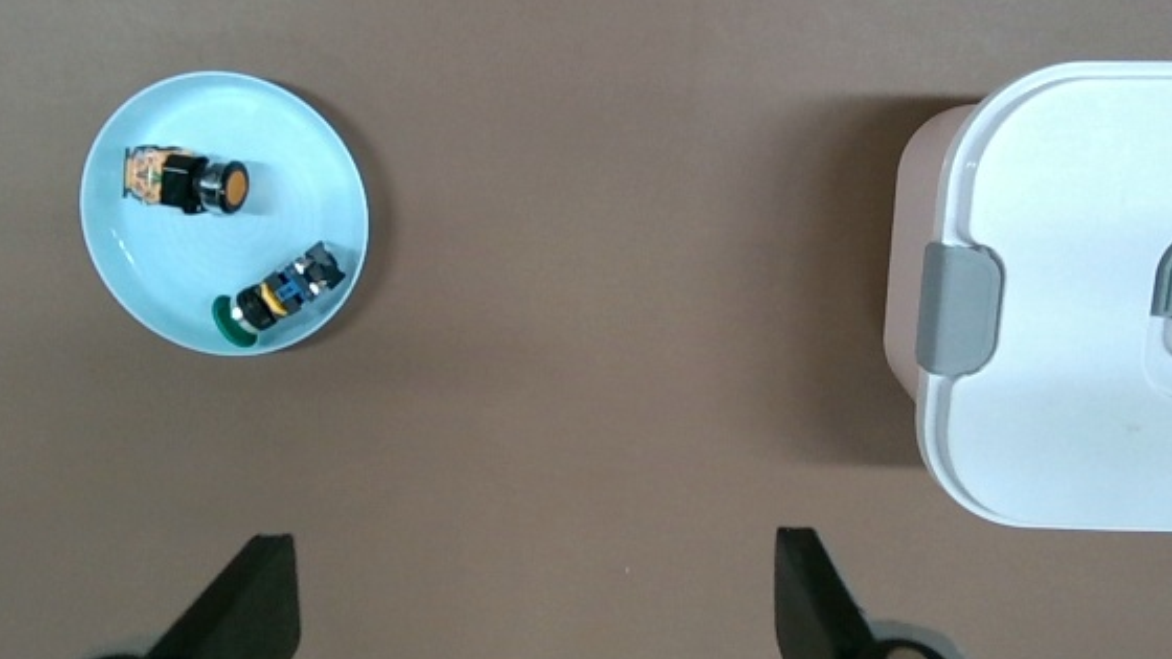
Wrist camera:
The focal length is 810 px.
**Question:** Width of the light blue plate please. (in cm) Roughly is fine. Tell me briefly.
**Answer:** I'd put it at 19 cm.

